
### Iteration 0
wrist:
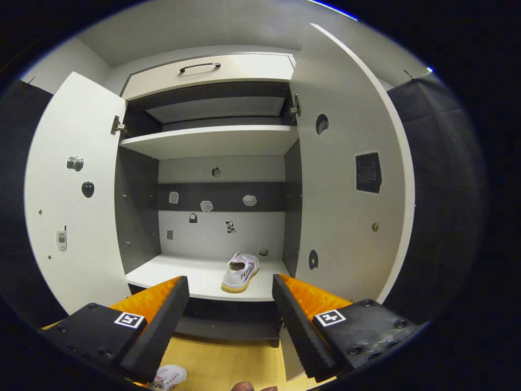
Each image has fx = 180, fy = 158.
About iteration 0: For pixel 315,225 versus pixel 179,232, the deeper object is pixel 179,232.

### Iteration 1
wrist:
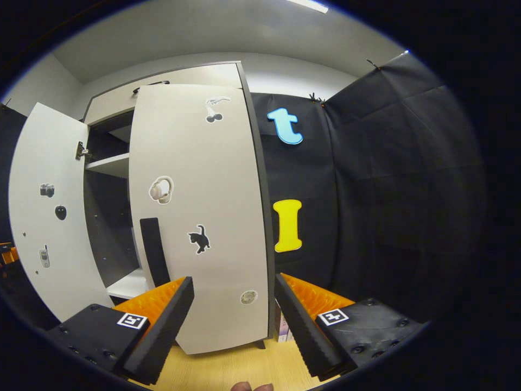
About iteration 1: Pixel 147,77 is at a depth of 33.4 cm.
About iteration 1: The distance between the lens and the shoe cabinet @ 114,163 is 34.9 cm.
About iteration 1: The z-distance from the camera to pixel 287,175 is 96.3 cm.
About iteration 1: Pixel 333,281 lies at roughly 100.5 cm from the camera.
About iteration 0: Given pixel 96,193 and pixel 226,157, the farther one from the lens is pixel 226,157.
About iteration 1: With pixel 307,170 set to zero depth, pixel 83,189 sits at -71.0 cm.
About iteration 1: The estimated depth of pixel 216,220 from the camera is 33.2 cm.
